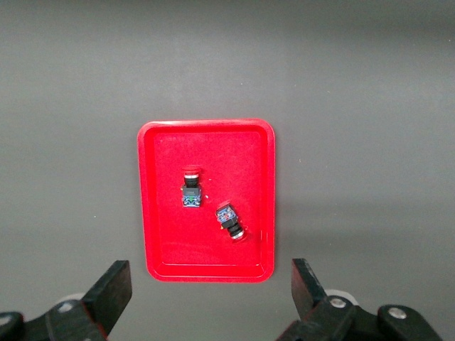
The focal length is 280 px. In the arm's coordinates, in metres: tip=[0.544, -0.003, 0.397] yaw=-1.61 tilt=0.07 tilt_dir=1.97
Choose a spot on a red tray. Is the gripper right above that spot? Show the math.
Red tray: at (188, 249)
Going straight down, the gripper lands at: (238, 180)
Error right in the picture ≈ -0.108 m
Error up in the picture ≈ -0.149 m
Picture right, in the arm's axes = (cos(yaw), sin(yaw)) = (cos(-1.61), sin(-1.61)) = (-0.039, -0.999)
Picture up, in the arm's axes = (-sin(yaw), cos(yaw)) = (0.999, -0.039)
Move = error right × picture right + error up × picture up = -0.108 × (-0.039, -0.999) + (-0.149) × (0.999, -0.039) = (-0.145, 0.114) m
Target = tip + move = (0.544, -0.003) + (-0.145, 0.114) = (0.399, 0.111) m
Length of the move = √((-0.145)² + 0.114²) = 0.184 m
Lined up (within 0.02 m)? 0.184 ≥ 0.02, so no
